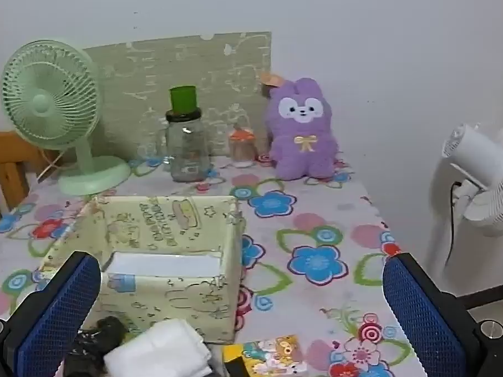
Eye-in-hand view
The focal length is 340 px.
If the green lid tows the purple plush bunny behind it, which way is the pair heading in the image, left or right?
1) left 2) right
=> 1)
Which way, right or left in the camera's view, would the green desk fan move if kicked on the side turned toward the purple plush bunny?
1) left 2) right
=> 1)
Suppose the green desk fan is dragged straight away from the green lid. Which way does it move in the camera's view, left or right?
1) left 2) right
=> 1)
